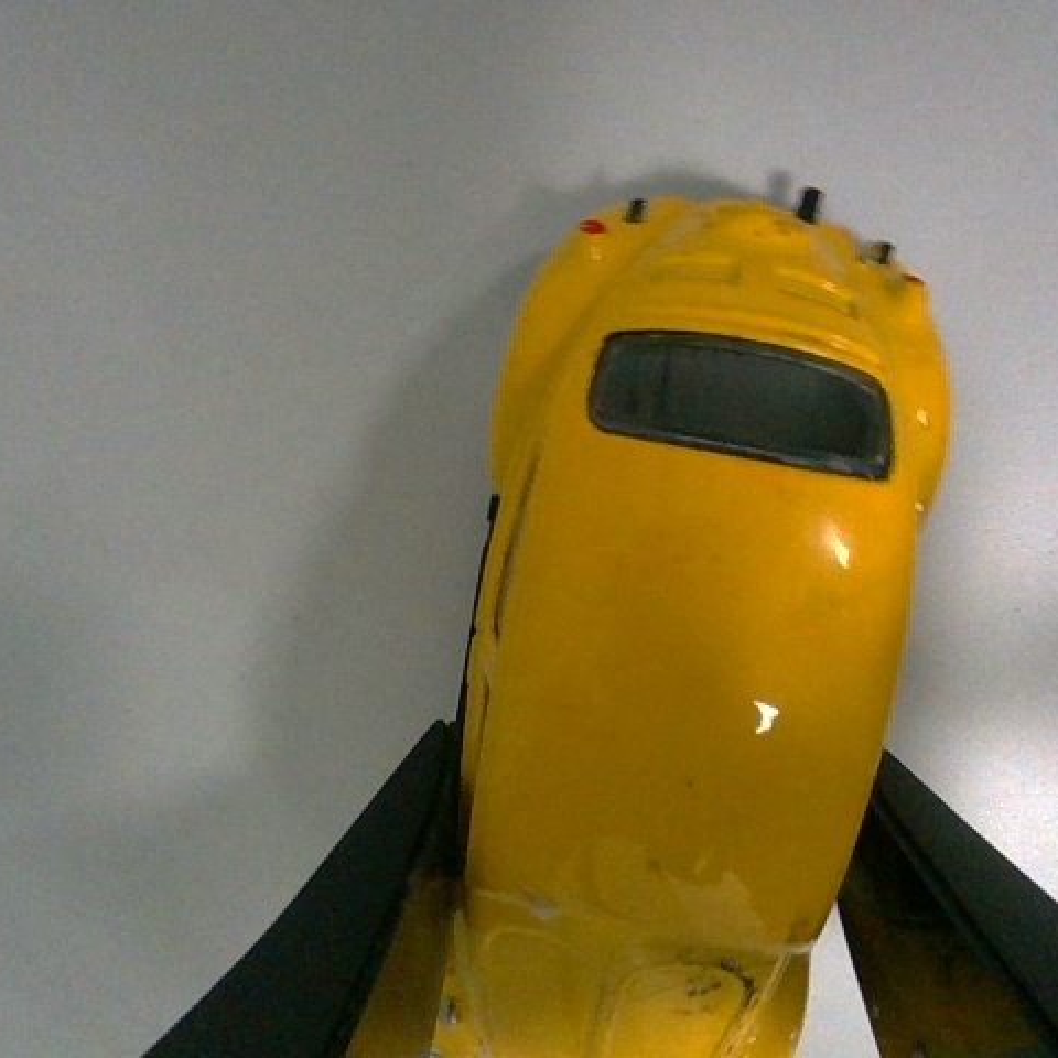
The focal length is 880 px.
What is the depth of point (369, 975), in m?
0.063
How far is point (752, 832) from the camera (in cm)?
7.2
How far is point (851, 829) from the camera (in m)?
0.074
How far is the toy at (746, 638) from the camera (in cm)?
7.4
